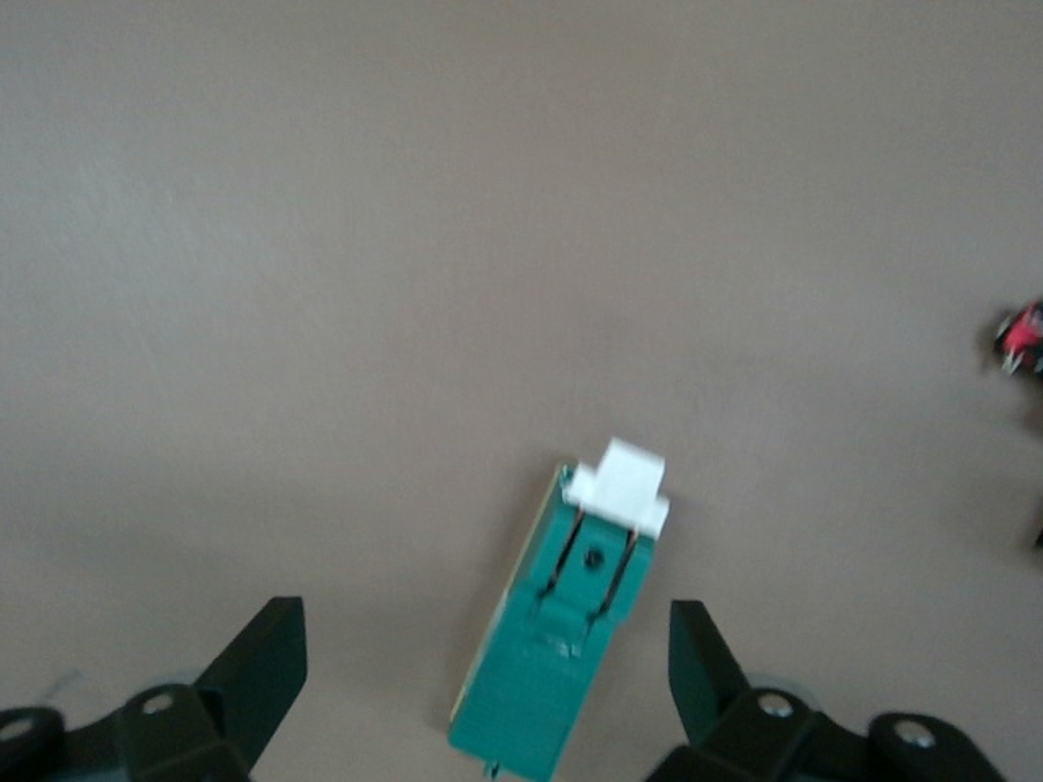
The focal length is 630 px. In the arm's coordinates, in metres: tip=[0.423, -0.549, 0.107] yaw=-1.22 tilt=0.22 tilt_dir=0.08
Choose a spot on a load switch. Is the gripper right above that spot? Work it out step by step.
Load switch: pixel (564, 660)
Going straight down, the gripper lands at: (489, 571)
Error right in the picture ~ 0.029 m
Error up in the picture ~ -0.031 m
Picture right, in the arm's axes = (cos(yaw), sin(yaw)) = (cos(-1.22), sin(-1.22)) = (0.344, -0.939)
Picture up, in the arm's axes = (-sin(yaw), cos(yaw)) = (0.939, 0.344)
Move = error right * picture right + error up * picture up = 0.029 * (0.344, -0.939) + (-0.031) * (0.939, 0.344) = (-0.019, -0.038) m
Goal = tip + move = (0.423, -0.549) + (-0.019, -0.038) = (0.404, -0.587) m
Distance to move = sqrt((-0.019)**2 + (-0.038)**2) = 0.042 m
Lined up (within 0.02 m)? 0.042 >= 0.02, so no
